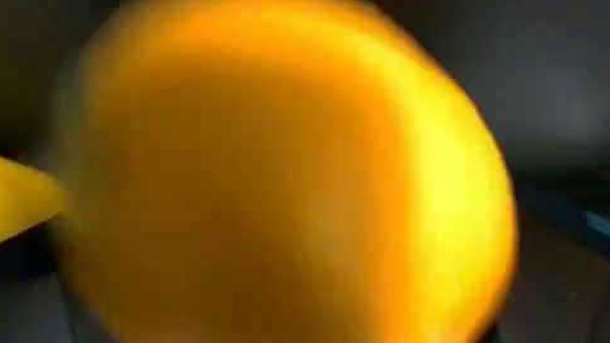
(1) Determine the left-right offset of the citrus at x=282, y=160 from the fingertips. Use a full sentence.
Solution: The arm's lateral step to align the jaws with the citrus at x=282, y=160 is 1.0 centimeters left.
